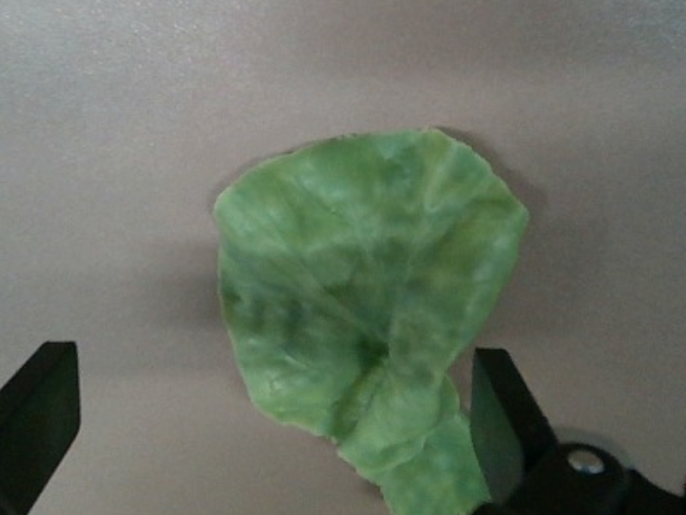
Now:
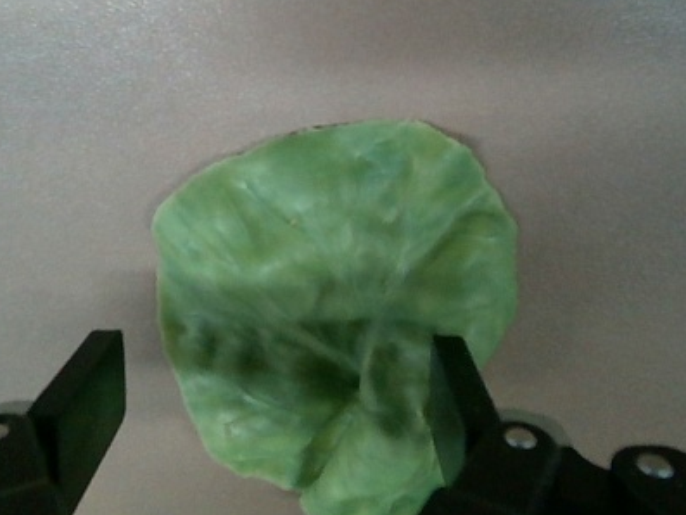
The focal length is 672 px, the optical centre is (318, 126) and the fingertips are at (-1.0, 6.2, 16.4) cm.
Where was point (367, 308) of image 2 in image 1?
[391, 284]
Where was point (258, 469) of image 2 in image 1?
[294, 418]
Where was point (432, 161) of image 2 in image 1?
[444, 161]
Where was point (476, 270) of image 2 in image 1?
[480, 251]
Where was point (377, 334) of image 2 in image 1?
[400, 307]
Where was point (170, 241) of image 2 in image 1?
[229, 224]
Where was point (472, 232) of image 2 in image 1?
[479, 218]
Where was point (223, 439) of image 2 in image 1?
[267, 393]
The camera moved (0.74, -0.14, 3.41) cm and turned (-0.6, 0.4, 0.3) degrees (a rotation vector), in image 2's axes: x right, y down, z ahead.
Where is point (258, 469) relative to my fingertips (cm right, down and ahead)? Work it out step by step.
In image 1: (294, 418)
Lens distortion: small
Without the rotation = (294, 418) rotated by (0.6, -0.4, -0.3) degrees = (291, 410)
Parallax in y = 410 - 469 = -59 px
Pixels from centre = 410 - 126 = 284 px
Depth = (focal length * move down - pixels from centre * move ahead) / parallax = (672 * (-0.14) - 284 * 3.41) / (-59) = (-94.08 - 968.44) / (-59) = -1062.52 / (-59) = 18.0 cm
Right of the camera = (x - centre x) * depth / focal length = (258 - 318) * 18.0 / 672 = -1.6 cm
Down from the camera = (y - centre y) * depth / focal length = (469 - 126) * 18.0 / 672 = 9.2 cm
From the fingertips = (right, down, depth) - fingertips = (-1.6, 9.2, 18.0) - (-1.0, 6.2, 16.4) = (-0.6, 3.0, 1.6) cm
Between the fingers? no
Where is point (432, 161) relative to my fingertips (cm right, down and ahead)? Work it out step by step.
In image 1: (444, 161)
Lens distortion: small
Without the rotation = (444, 161) rotated by (0.6, -0.4, -0.3) degrees = (439, 153)
Parallax in y = 153 - 161 = -8 px, too small to triangulate
Estimated depth ~ 16.3 cm
Right of the camera = (x - centre x) * depth / focal length = (432 - 318) * 16.3 / 672 = 2.8 cm
Down from the camera = (y - centre y) * depth / focal length = (161 - 126) * 16.3 / 672 = 0.8 cm
From the fingertips = (right, down, depth) - fingertips = (2.8, 0.8, 16.3) - (-1.0, 6.2, 16.4) = (3.8, -5.4, -0.1) cm
Between the fingers? no
